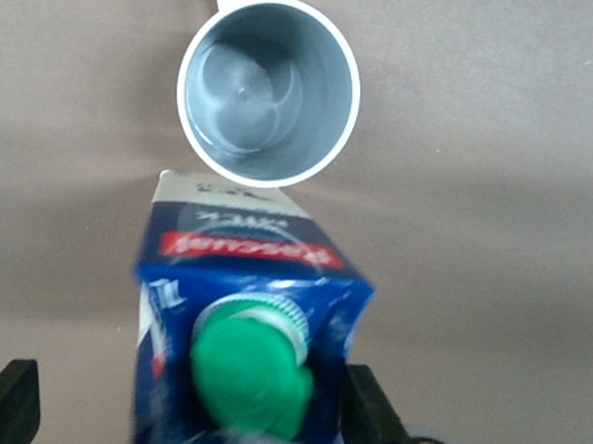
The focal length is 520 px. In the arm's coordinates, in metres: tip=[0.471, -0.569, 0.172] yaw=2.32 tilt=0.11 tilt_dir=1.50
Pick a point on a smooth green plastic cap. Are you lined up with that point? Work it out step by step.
Smooth green plastic cap: pixel (250, 374)
Going straight down, the gripper lands at: (191, 391)
Gap right in the picture ~ 0.016 m
Gap up in the picture ~ 0.020 m
Picture right, in the arm's axes = (cos(yaw), sin(yaw)) = (cos(2.32), sin(2.32)) = (-0.681, 0.732)
Picture up, in the arm's axes = (-sin(yaw), cos(yaw)) = (-0.732, -0.681)
Move = gap right * picture right + gap up * picture up = 0.016 * (-0.681, 0.732) + 0.020 * (-0.732, -0.681) = (-0.026, -0.002) m
New position = tip + move = (0.471, -0.569) + (-0.026, -0.002) = (0.445, -0.571) m
Distance to move = sqrt((-0.026)**2 + (-0.002)**2) = 0.026 m
Lined up (within 0.02 m)? 0.026 >= 0.02, so no
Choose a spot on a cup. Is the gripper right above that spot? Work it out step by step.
Cup: pixel (269, 92)
Going straight down, the gripper lands at: (191, 391)
Gap right in the picture ~ 0.053 m
Gap up in the picture ~ 0.098 m
Picture right, in the arm's axes = (cos(yaw), sin(yaw)) = (cos(2.32), sin(2.32)) = (-0.681, 0.732)
Picture up, in the arm's axes = (-sin(yaw), cos(yaw)) = (-0.732, -0.681)
Move = gap right * picture right + gap up * picture up = 0.053 * (-0.681, 0.732) + 0.098 * (-0.732, -0.681) = (-0.108, -0.028) m
New position = tip + move = (0.471, -0.569) + (-0.108, -0.028) = (0.363, -0.597) m
Distance to move = sqrt((-0.108)**2 + (-0.028)**2) = 0.112 m
Lined up (within 0.02 m)? 0.112 >= 0.02, so no
